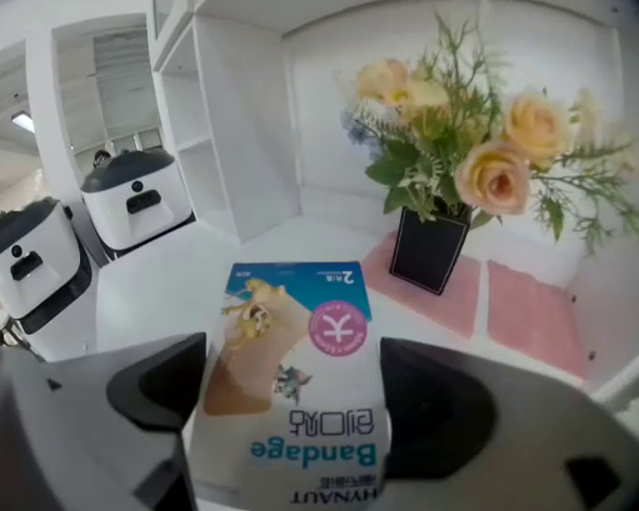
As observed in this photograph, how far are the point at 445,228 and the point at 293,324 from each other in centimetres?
21.5

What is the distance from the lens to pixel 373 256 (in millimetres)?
362

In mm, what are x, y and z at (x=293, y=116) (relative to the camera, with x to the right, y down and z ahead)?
(-60, -367, 424)

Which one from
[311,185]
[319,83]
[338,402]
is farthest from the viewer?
[311,185]

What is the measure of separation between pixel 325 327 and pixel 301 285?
2.6 centimetres

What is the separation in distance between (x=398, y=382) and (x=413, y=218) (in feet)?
0.697

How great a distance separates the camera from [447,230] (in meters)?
0.210

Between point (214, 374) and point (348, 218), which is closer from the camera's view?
point (214, 374)

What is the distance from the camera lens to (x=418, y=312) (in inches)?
9.99

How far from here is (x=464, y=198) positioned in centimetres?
9.7

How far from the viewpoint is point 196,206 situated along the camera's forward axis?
536mm

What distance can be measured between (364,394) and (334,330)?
0.106 feet

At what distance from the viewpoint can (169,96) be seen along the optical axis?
33.5 cm

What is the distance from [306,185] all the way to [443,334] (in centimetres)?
48.1

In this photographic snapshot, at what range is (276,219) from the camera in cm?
50.5

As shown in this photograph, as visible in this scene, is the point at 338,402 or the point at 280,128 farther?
the point at 280,128

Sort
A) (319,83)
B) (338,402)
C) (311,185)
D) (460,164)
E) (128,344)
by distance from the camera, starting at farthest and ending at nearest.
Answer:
(311,185) > (319,83) > (128,344) > (460,164) > (338,402)

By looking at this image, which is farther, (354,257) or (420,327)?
(354,257)

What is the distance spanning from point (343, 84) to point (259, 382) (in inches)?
20.21

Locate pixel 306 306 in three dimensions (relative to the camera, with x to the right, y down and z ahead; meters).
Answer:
(-0.006, 0.027, 0.097)

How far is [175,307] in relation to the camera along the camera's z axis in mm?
269

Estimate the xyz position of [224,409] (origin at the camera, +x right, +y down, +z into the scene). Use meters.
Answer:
(-0.038, 0.067, 0.061)

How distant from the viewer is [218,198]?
592 millimetres
